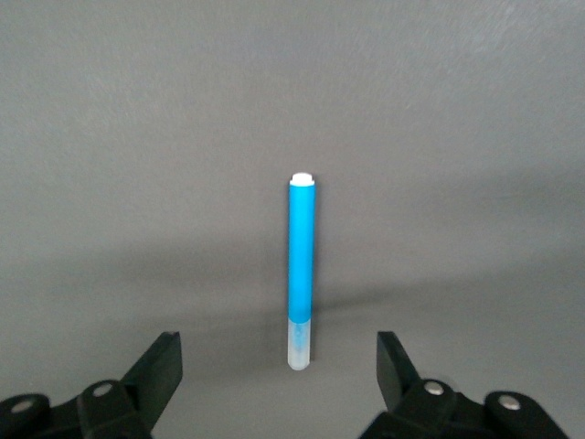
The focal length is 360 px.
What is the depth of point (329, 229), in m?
0.232
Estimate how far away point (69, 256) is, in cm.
24.5
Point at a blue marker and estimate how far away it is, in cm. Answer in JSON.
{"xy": [302, 189], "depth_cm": 21.8}
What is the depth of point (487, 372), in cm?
25.0
